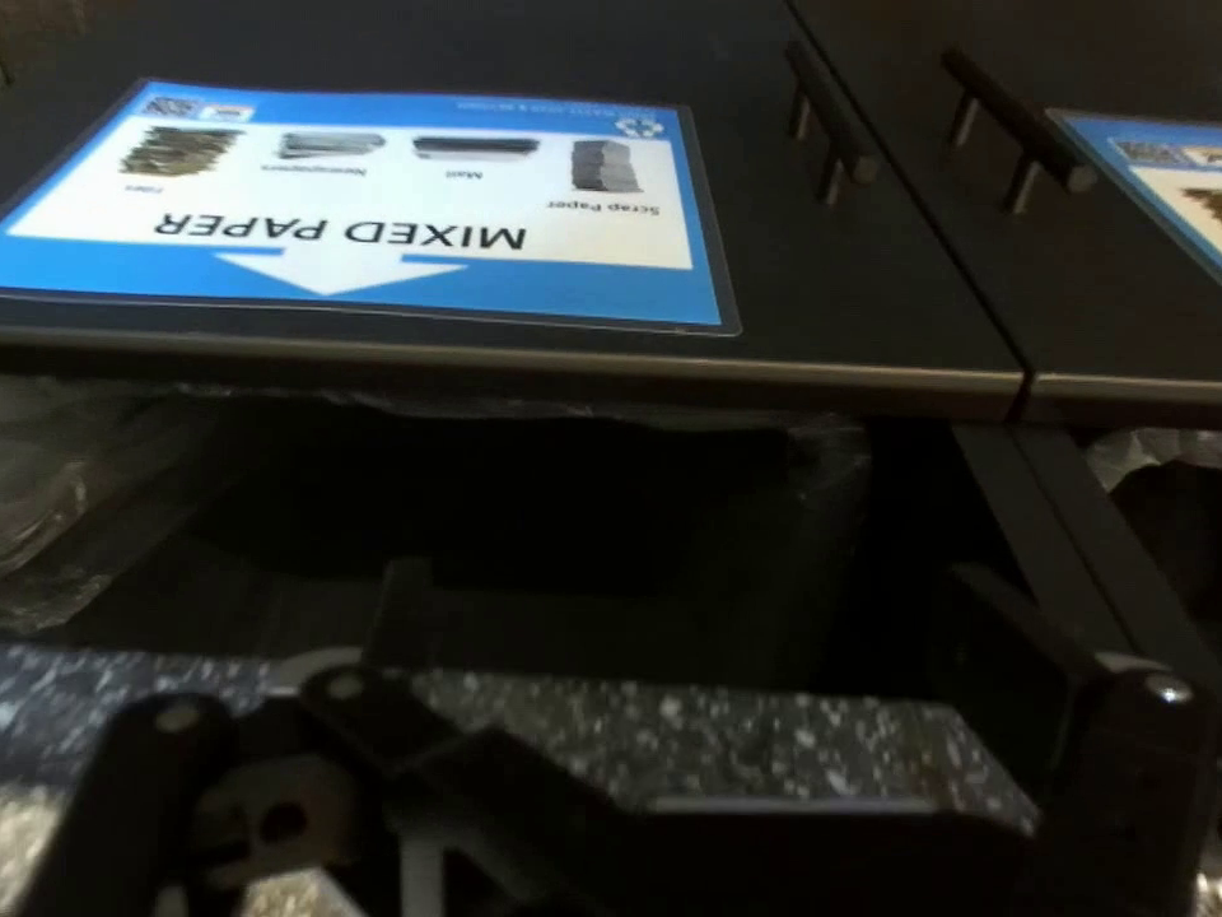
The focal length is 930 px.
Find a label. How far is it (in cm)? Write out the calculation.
Pixel: (428, 205)
Endpoints: (31, 186), (711, 220)
Apparent size = sqrt((711 - 31)^2 + (220 - 186)^2) = 681 px
Real size: about 27.9 cm
Depth = focal length * real size / apparent size = 930 * 27.9 / 681 = 38.1 cm
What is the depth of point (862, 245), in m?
0.366
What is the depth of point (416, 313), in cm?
31.9
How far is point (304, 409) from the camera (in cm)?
42.0
